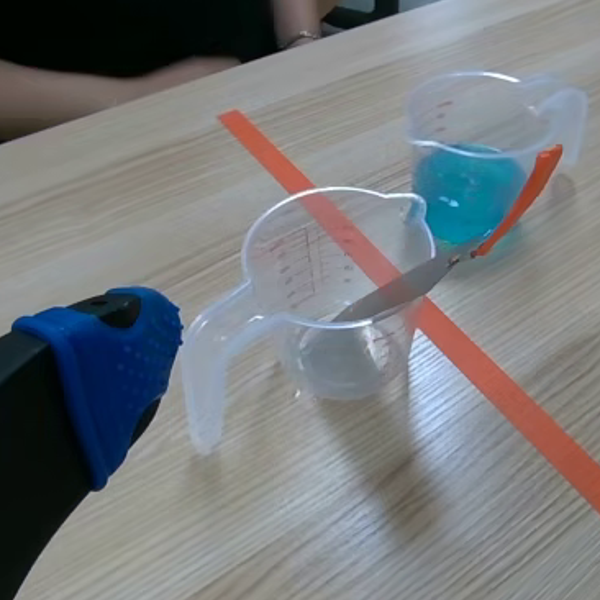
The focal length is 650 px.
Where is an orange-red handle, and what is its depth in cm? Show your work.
Pixel: (548, 159)
Endpoints: (485, 254), (559, 144)
Size in pixels = sqrt((559 - 485)^2 + (254 - 144)^2) = 133 px
Physical size ≈ 8.4 cm
Depth = focal length * physical size / size in pixels = 650 * 8.4 / 133 = 41.1 cm
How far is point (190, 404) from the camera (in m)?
0.314
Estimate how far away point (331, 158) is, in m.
0.491
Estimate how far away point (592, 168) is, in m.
0.494
